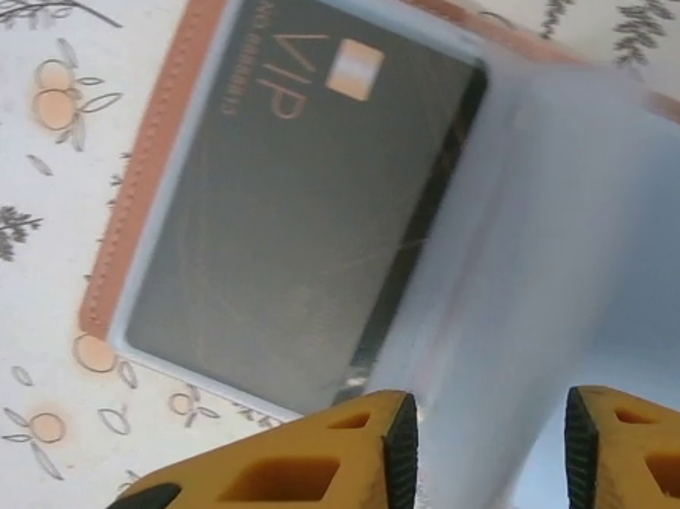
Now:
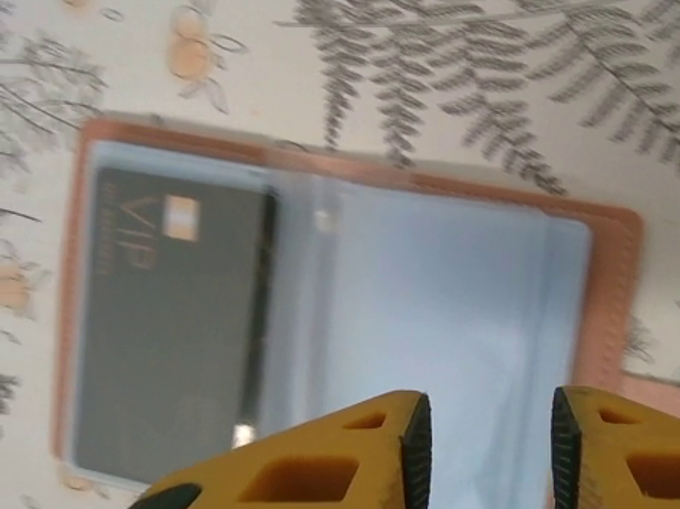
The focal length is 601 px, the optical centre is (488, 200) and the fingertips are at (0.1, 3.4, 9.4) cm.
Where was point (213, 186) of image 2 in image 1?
[410, 41]
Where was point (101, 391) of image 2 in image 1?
[176, 258]
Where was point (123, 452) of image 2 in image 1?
[196, 336]
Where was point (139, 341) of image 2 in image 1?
[251, 208]
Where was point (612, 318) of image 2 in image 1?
out of view
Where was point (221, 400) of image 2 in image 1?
[348, 302]
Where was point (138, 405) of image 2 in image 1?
[226, 286]
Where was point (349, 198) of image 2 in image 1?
[569, 100]
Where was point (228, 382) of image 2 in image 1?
[365, 282]
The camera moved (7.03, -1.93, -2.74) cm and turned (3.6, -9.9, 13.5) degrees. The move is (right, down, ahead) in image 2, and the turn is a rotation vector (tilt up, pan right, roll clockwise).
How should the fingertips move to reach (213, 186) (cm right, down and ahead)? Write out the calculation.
In image 1: (410, 41)
Lens distortion: small
Without the rotation = (410, 41) rotated by (-3.6, 9.9, -13.5) degrees = (484, 92)
Parallax in x = 484 - 213 = 271 px
Pixels from centre = 484 - 488 = -4 px
Depth = (focal length * move right - pixels from centre * move ahead) / parallax = (601 * 7.03 - (-4) * (-2.74)) / 271 = (4225.03 - 10.96) / 271 = 4214.07 / 271 = 15.6 cm
Right of the camera = (x - centre x) * depth / focal length = (213 - 488) * 15.6 / 601 = -7.1 cm
Down from the camera = (y - centre y) * depth / focal length = (186 - 200) * 15.6 / 601 = -0.4 cm
From the fingertips = (right, down, depth) - fingertips = (-7.1, -0.4, 15.6) - (0.1, 3.4, 9.4) = (-7.2, -3.8, 6.2) cm
Between the fingers? no
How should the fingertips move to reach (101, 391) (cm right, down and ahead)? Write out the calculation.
In image 1: (176, 258)
Lens distortion: small
Without the rotation = (176, 258) rotated by (-3.6, 9.9, -13.5) degrees = (319, 347)
Parallax in x = 319 - 101 = 218 px
Pixels from centre = 319 - 488 = -169 px
Depth = (focal length * move right - pixels from centre * move ahead) / parallax = (601 * 7.03 - (-169) * (-2.74)) / 218 = (4225.03 - 463.06) / 218 = 3761.97 / 218 = 17.3 cm
Right of the camera ~ -11.3 cm
Down from the camera ~ 5.6 cm
From the fingertips = (right, down, depth) - fingertips = (-11.3, 5.6, 17.3) - (0.1, 3.4, 9.4) = (-11.4, 2.2, 7.9) cm
Between the fingers? no
